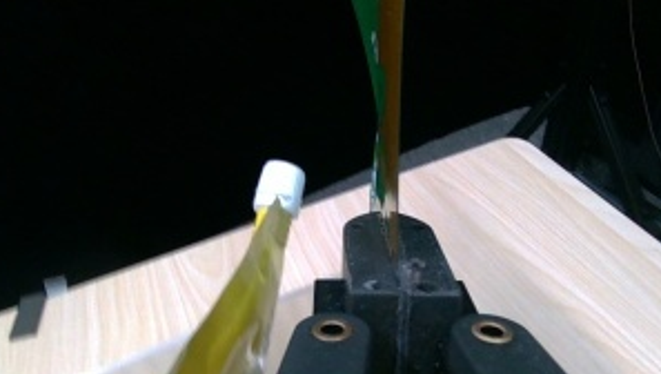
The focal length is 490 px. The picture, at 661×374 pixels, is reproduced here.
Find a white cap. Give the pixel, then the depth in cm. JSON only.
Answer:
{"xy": [277, 185], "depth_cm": 21.0}

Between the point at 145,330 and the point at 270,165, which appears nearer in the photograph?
the point at 270,165

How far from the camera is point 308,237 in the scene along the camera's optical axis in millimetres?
452

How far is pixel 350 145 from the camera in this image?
3.707ft

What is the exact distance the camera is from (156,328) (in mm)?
390

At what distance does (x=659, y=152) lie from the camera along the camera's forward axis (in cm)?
123.6

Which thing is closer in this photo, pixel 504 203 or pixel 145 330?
pixel 145 330

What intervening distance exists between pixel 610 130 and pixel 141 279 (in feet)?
4.187

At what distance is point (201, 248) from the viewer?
457 mm

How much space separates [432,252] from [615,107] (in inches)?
56.07

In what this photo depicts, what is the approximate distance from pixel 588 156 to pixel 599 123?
142mm

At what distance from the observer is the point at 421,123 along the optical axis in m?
1.277

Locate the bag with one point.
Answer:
[388,72]

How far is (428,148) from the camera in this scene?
1.369 metres

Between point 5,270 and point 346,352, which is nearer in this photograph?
point 346,352

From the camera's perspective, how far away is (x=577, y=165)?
145.0 cm

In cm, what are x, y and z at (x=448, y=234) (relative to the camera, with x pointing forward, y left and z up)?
(43.7, -10.7, -4.4)

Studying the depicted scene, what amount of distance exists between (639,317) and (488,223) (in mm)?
140

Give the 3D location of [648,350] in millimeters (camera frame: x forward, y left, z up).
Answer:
(329, -224, -115)
